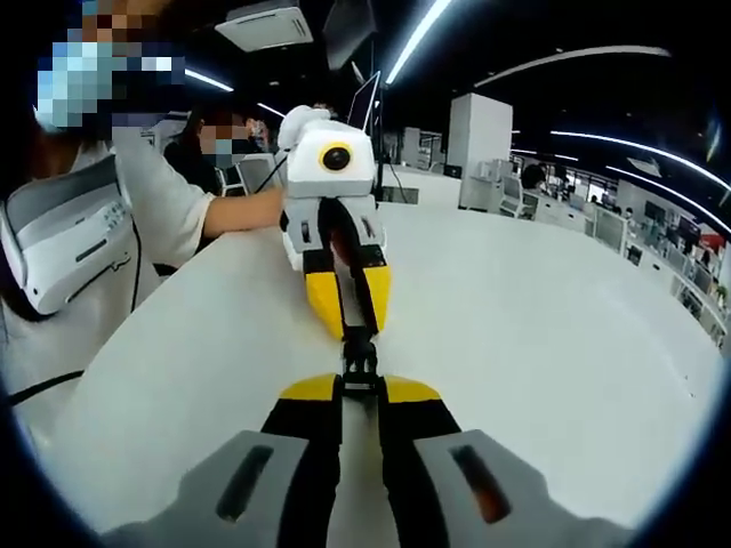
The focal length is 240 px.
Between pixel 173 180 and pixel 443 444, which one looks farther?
pixel 173 180

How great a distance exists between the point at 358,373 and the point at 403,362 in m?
0.034

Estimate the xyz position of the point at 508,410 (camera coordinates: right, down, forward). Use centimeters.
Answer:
(8.6, 8.1, 10.8)

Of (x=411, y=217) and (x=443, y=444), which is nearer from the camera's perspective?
(x=443, y=444)

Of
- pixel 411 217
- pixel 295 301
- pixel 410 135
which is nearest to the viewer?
pixel 295 301

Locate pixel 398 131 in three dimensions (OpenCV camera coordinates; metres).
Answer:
(0.798, -3.336, 4.920)

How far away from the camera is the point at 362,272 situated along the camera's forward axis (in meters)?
0.184

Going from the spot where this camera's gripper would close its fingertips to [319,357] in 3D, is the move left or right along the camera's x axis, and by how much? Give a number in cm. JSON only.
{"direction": "left", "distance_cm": 4.0}

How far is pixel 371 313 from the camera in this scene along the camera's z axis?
0.553ft

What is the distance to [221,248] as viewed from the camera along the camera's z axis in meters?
0.301

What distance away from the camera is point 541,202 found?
7.790 ft

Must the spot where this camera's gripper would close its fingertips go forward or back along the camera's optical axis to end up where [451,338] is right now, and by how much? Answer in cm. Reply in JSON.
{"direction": "forward", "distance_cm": 4.1}

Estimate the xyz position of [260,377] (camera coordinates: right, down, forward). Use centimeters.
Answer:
(-6.2, 6.2, 12.7)

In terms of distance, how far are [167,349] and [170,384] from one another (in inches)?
1.41

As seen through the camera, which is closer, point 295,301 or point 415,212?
point 295,301

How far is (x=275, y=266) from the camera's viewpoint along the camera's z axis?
259 millimetres

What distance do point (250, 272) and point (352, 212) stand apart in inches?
5.06

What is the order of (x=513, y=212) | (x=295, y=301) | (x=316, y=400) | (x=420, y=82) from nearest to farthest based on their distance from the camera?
(x=316, y=400) < (x=295, y=301) < (x=513, y=212) < (x=420, y=82)

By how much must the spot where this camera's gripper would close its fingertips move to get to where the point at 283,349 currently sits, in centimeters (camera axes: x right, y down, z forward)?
(-6.5, -0.4, 2.3)

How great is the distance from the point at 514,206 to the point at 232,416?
364.9 centimetres

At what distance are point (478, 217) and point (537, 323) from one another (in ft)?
1.517

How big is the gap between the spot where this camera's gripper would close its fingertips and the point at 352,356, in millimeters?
23

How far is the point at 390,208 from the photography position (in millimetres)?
559

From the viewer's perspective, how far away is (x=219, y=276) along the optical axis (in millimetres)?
230

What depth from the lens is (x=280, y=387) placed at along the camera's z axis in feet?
0.402

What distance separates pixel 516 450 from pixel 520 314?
0.472ft

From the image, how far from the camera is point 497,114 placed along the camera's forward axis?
12.171 ft
